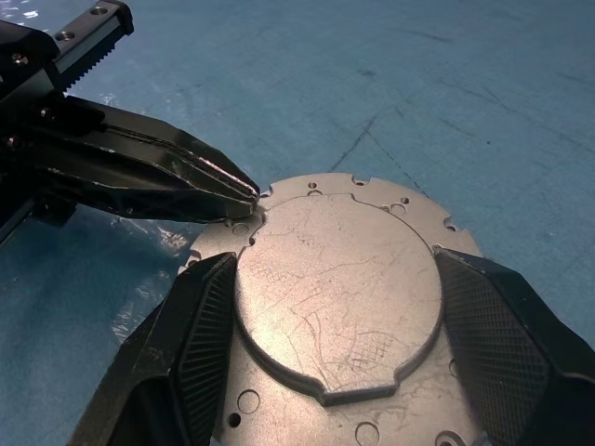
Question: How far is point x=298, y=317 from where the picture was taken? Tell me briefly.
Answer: 92 mm from the camera.

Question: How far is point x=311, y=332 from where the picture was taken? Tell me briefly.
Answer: Estimated at 89 mm.

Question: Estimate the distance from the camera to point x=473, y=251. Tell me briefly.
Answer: 110 mm.

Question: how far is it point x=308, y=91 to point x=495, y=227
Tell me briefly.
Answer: ~133 mm

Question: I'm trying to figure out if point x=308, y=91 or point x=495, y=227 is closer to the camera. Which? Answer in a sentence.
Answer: I'd say point x=495, y=227.

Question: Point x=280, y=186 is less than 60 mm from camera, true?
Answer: No.

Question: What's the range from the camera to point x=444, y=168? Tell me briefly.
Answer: 182 mm or so.

